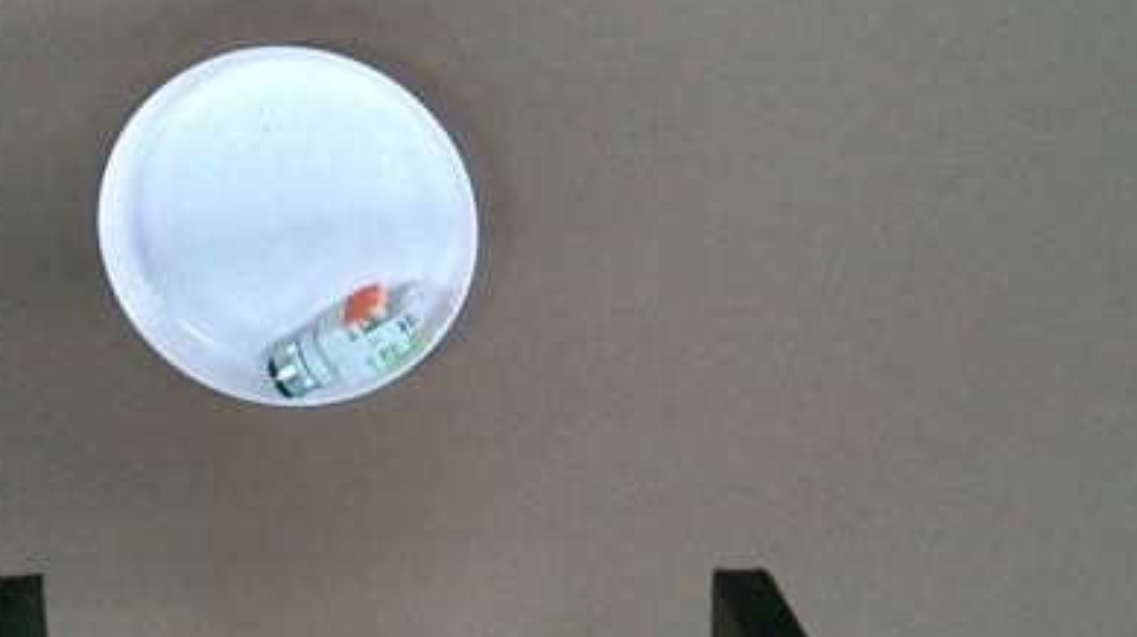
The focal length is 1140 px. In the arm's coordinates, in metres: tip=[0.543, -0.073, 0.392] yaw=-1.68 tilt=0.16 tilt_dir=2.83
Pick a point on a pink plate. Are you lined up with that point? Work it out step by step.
Pink plate: pixel (258, 194)
Going straight down, the gripper lands at: (448, 82)
Error right in the image ≈ -0.095 m
Error up in the image ≈ -0.055 m
Image right, in the arm's axes = (cos(yaw), sin(yaw)) = (cos(-1.68), sin(-1.68)) = (-0.109, -0.994)
Image up, in the arm's axes = (-sin(yaw), cos(yaw)) = (0.994, -0.109)
Move = error right * image right + error up * image up = -0.095 * (-0.109, -0.994) + (-0.055) * (0.994, -0.109) = (-0.044, 0.100) m
New position = tip + move = (0.543, -0.073) + (-0.044, 0.100) = (0.499, 0.027) m
Distance to move = sqrt((-0.044)^2 + 0.100^2) = 0.109 m
Lined up (within 0.02 m)? 0.109 >= 0.02, so no
